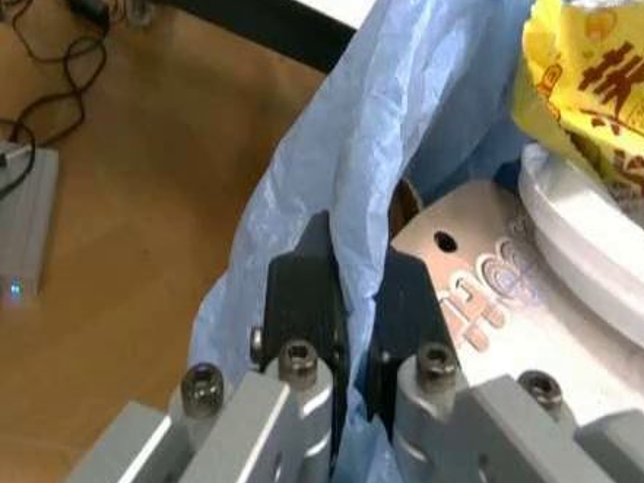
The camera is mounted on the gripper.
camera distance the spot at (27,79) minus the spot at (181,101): -0.170 meters
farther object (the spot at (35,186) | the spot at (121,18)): the spot at (121,18)
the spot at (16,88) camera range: 1.087 meters
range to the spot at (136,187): 1.098 meters
